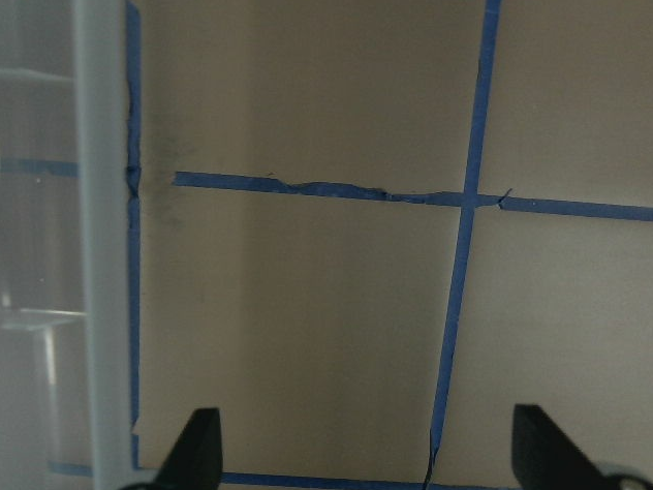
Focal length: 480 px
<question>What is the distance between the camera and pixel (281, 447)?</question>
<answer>38 centimetres</answer>
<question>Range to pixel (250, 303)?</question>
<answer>35 centimetres</answer>
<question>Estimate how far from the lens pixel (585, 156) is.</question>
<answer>33 centimetres</answer>
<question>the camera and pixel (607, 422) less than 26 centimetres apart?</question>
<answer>no</answer>
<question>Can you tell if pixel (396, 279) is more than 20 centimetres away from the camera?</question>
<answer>yes</answer>
